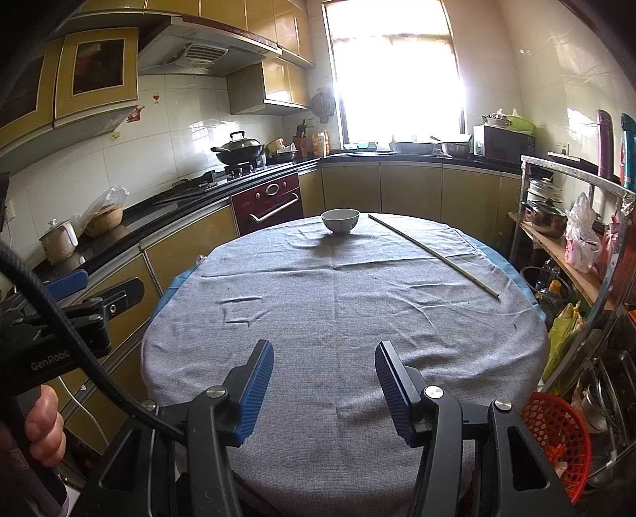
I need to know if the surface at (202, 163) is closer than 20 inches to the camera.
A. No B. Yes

A. No

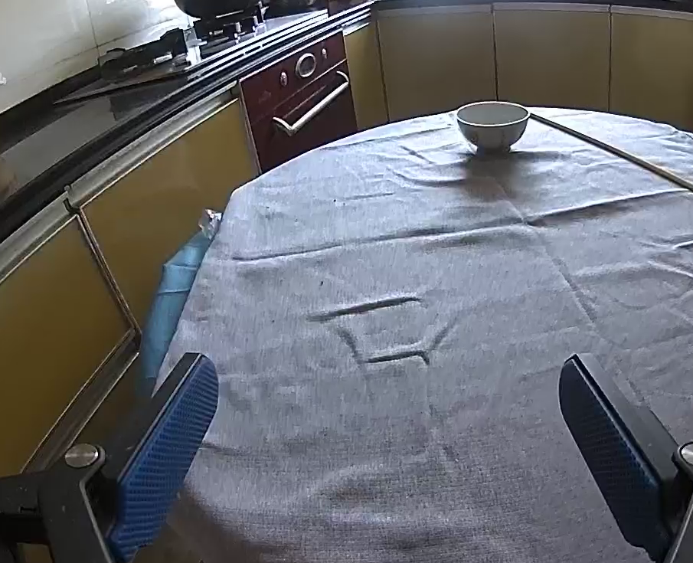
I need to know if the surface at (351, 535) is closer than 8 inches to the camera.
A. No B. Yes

A. No

